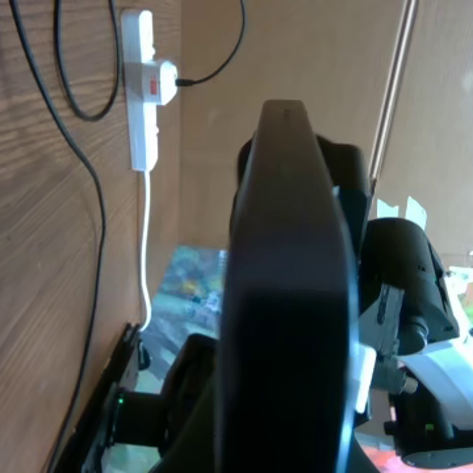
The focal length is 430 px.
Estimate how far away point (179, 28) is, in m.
0.82
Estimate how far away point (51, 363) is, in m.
0.41
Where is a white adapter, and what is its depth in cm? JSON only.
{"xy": [150, 74], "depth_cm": 52.6}
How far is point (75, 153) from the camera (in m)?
0.41
